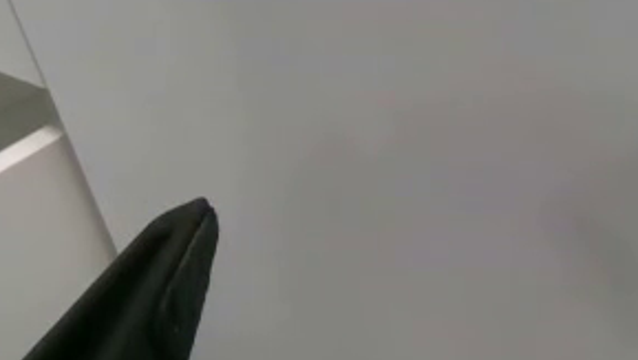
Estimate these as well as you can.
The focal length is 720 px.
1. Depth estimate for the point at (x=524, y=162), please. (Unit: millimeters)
~213 mm
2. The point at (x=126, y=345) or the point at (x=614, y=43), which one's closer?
the point at (x=126, y=345)
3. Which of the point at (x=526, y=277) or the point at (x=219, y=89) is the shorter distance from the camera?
the point at (x=526, y=277)
